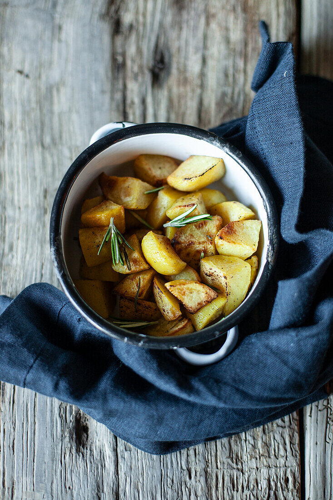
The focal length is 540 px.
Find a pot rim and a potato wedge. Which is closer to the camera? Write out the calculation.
Pot rim: pixel (69, 282), depth ≈ 37.4 cm
Potato wedge: pixel (196, 173), depth ≈ 41.9 cm
Compare the depths: 37.4 < 41.9
Closer: pot rim
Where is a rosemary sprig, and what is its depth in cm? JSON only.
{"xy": [187, 220], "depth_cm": 40.2}
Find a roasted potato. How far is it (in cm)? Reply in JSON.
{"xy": [227, 278], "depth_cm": 38.8}
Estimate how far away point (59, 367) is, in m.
0.41
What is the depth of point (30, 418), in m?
0.46
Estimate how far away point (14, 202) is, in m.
0.49
